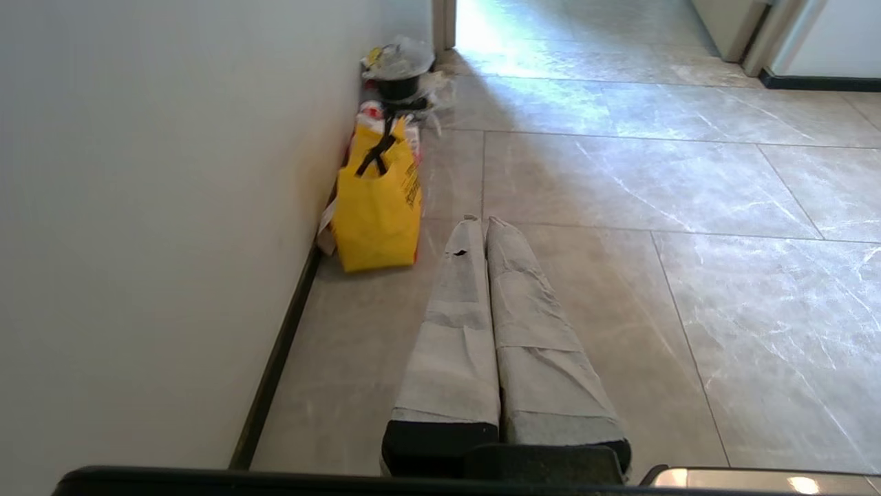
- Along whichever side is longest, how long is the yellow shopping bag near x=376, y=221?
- Approx. 29.6cm
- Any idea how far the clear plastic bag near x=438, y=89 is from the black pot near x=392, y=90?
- Approx. 16.4cm
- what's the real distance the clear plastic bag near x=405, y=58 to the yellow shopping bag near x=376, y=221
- Approx. 68.1cm
